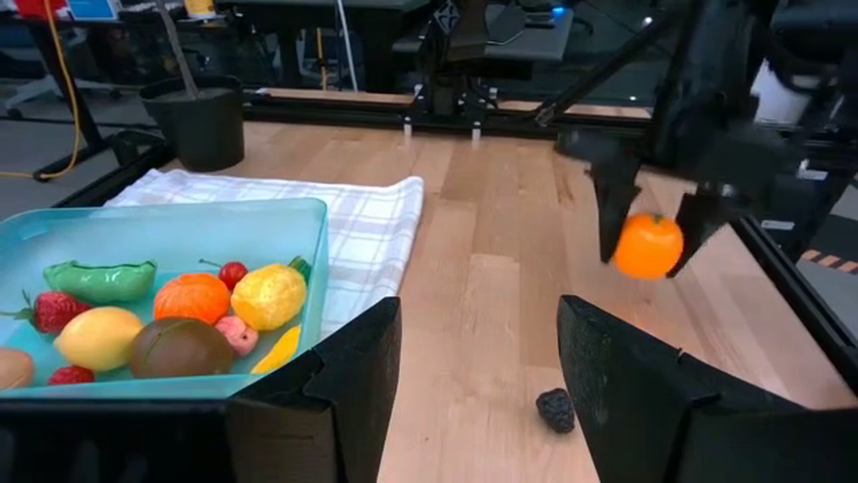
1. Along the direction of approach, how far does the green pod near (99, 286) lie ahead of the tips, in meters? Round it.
0.21 meters forward.
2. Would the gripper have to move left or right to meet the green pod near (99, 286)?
Going by the photo, left.
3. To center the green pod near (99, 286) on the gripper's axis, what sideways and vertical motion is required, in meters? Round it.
The sideways and vertical offset from the gripper's axis to the green pod near (99, 286) is 0.28 meters to the left and 0.09 meters down.
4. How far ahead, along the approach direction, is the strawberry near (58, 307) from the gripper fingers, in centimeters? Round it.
That'd be 19 centimeters.
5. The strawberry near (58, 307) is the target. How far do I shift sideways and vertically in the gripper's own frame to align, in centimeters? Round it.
The gripper should go 29 centimeters to the left and 10 centimeters down.
